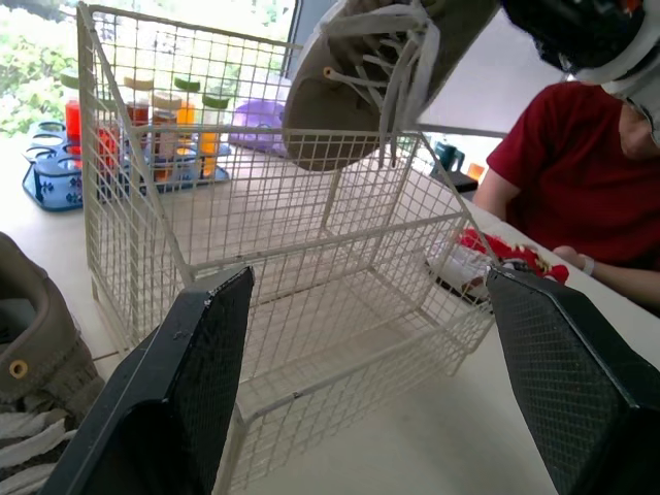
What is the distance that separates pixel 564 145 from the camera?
0.907 metres

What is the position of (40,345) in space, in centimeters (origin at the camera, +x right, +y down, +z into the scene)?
(-15.3, 5.1, 21.3)

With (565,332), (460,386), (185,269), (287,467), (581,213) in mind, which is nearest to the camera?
(565,332)

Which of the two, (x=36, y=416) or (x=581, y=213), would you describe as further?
(x=581, y=213)

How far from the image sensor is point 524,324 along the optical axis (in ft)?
0.269

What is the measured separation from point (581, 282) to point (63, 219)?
742 millimetres

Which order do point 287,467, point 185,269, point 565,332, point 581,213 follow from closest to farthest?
point 565,332 < point 185,269 < point 287,467 < point 581,213

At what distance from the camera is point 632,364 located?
6.1 centimetres

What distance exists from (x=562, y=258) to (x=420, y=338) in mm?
674

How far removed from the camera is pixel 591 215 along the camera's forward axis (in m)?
0.899

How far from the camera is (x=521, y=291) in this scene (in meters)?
0.084

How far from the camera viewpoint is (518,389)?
8.8cm

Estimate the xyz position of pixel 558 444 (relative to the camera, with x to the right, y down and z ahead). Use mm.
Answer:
(40, 35, 71)

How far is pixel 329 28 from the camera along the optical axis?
11.07 inches

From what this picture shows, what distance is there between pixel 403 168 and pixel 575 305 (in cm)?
31.5

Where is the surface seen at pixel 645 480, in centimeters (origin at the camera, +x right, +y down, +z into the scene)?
(4.5, 3.3, 5.7)

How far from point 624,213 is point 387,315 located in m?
0.736

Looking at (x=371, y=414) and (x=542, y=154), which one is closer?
(x=371, y=414)

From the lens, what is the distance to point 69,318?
23.5 cm

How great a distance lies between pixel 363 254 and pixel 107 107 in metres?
0.281

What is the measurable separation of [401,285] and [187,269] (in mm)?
304

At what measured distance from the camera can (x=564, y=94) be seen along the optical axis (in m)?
0.897
